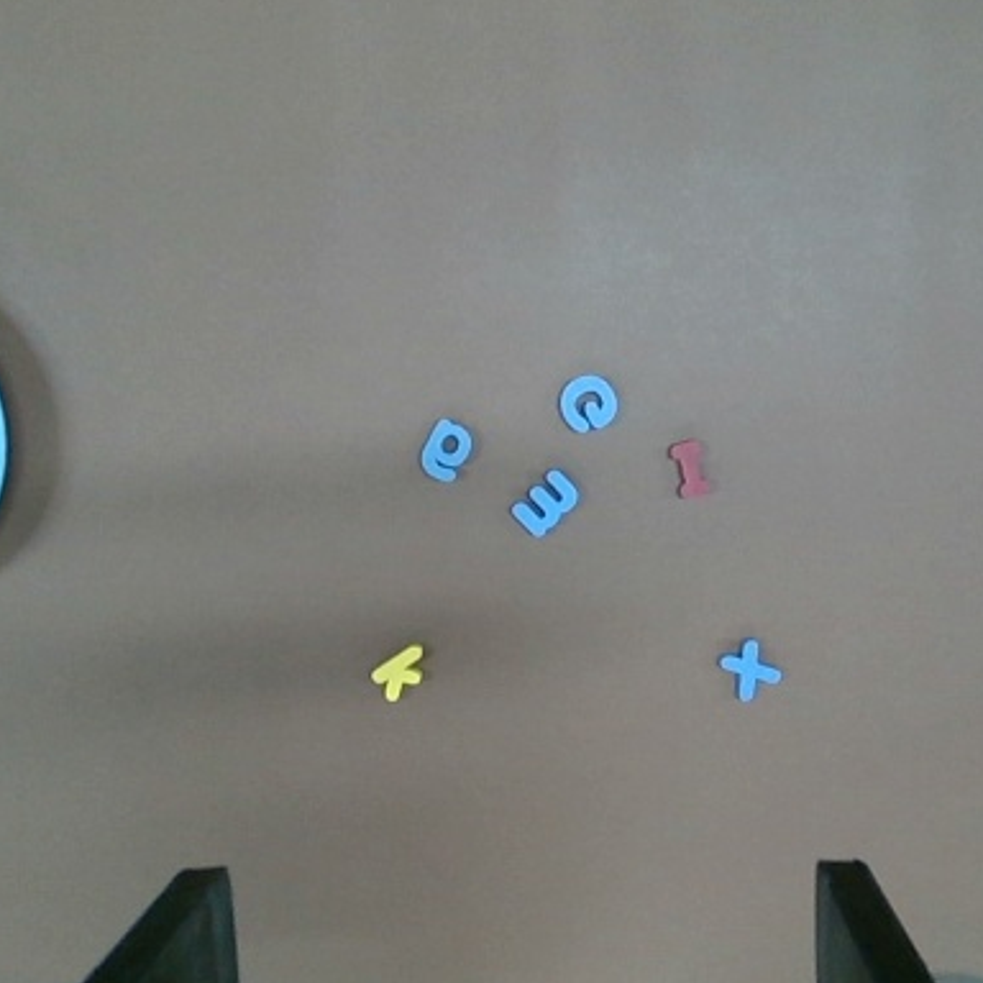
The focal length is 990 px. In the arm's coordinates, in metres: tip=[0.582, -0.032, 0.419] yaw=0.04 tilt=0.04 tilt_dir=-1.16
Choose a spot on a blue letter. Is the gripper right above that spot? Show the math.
Blue letter: at (554, 503)
Where the gripper would land: (556, 515)
Error right in the picture ~ -0.002 m
Error up in the picture ~ 0.007 m
Picture right, in the arm's axes = (cos(yaw), sin(yaw)) = (cos(0.04), sin(0.04)) = (0.999, 0.040)
Picture up, in the arm's axes = (-sin(yaw), cos(yaw)) = (-0.040, 0.999)
Move = error right * picture right + error up * picture up = -0.002 * (0.999, 0.040) + 0.007 * (-0.040, 0.999) = (-0.002, 0.007) m
New position = tip + move = (0.582, -0.032) + (-0.002, 0.007) = (0.580, -0.025) m
Distance to move = sqrt((-0.002)**2 + 0.007**2) = 0.007 m
Lined up (within 0.02 m)? 0.007 < 0.02, so yes
